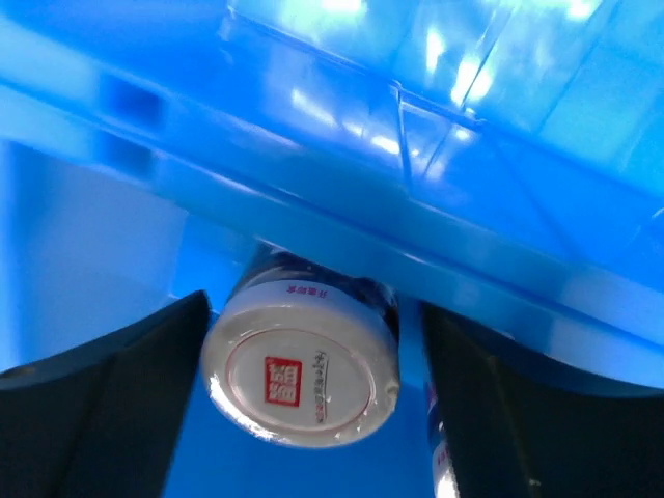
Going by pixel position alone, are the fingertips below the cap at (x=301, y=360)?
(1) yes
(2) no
(2) no
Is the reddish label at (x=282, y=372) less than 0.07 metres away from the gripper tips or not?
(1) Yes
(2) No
(1) Yes
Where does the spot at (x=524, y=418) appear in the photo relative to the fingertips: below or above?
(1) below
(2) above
(1) below
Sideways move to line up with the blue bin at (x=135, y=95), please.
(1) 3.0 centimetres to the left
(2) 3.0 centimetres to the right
(1) 3.0 centimetres to the left
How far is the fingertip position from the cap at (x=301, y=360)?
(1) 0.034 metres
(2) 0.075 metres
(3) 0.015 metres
(1) 0.034 metres
